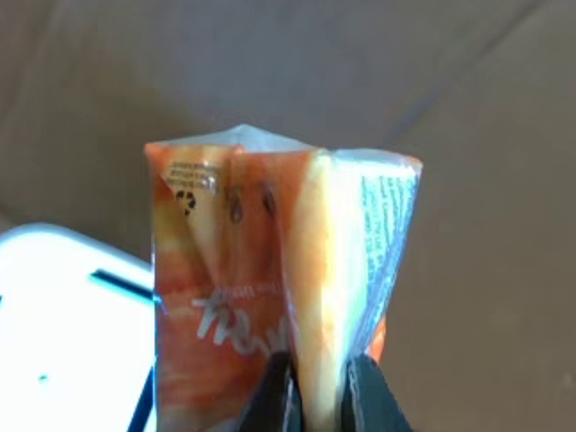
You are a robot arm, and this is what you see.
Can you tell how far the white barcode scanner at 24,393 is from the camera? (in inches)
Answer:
8.6
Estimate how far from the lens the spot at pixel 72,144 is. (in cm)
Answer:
28.8
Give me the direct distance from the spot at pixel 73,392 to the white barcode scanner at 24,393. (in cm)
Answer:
1.7
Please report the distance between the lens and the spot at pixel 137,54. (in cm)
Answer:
24.3
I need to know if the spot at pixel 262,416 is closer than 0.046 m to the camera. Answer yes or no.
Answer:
no
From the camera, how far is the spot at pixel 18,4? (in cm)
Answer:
23.6
